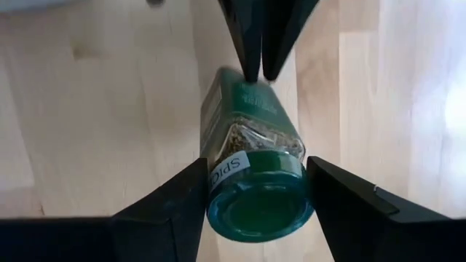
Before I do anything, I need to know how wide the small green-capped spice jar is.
46 mm.

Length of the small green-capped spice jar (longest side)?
86 mm.

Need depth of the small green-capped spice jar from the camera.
92 mm.

